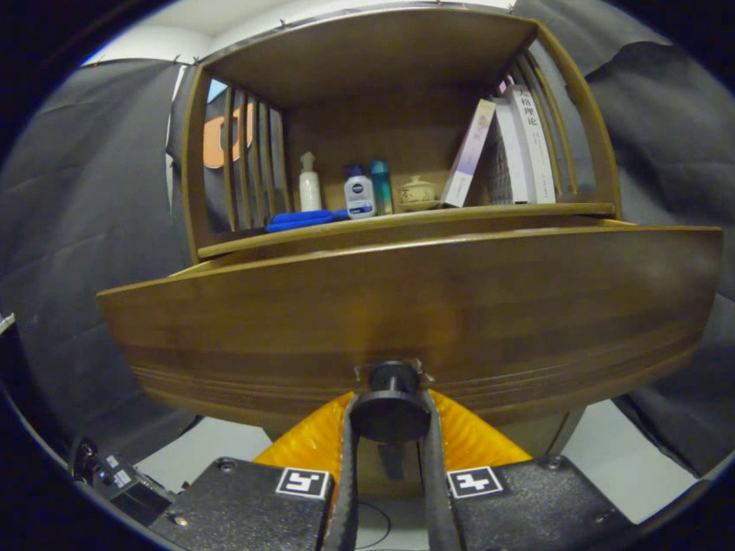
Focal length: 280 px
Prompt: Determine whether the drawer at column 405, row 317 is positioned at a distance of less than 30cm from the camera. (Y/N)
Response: Y

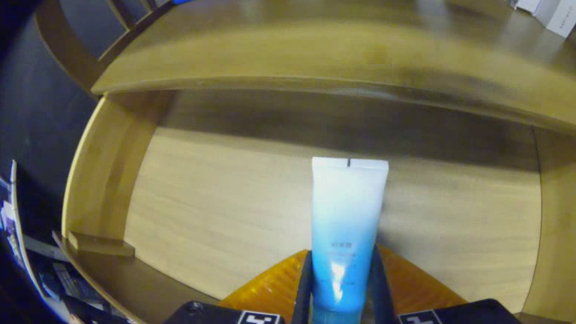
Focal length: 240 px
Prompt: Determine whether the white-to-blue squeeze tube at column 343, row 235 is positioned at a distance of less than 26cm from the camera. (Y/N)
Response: Y

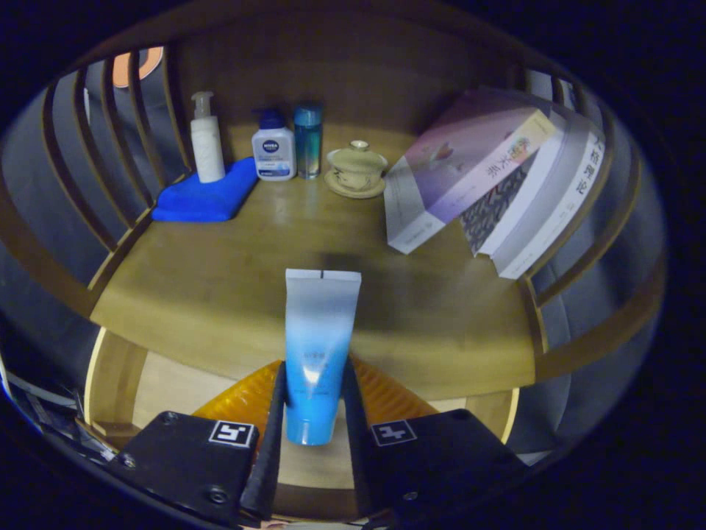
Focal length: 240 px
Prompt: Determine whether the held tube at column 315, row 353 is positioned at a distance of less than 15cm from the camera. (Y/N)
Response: Y

